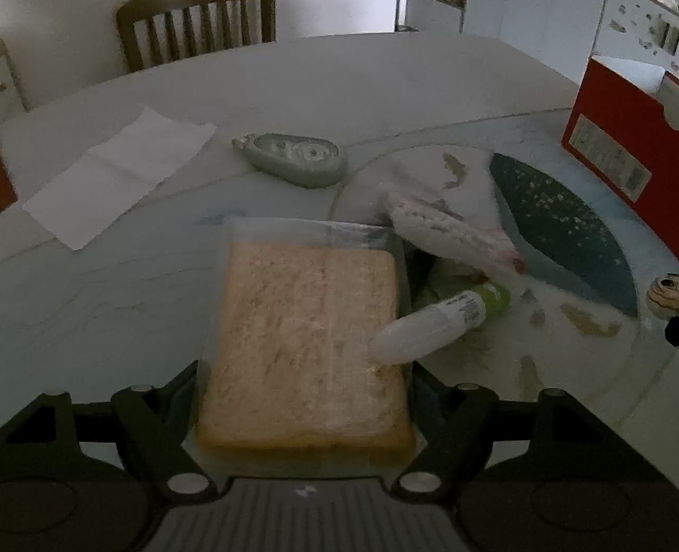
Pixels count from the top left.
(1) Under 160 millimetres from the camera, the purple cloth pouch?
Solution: No purple cloth pouch in view
(2) Pixel (221, 95) is how far from pixel (61, 349)? [mm]
Solution: Approx. 312 millimetres
(3) What's the range from the camera to the pale pink-tinted packet? [mm]
Solution: Approx. 183 millimetres
(4) At which pixel can you see the grey tape dispenser, and how far away, in mm?
Solution: (293, 158), 290 millimetres
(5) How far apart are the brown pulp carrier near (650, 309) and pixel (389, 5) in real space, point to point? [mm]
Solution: No brown pulp carrier visible
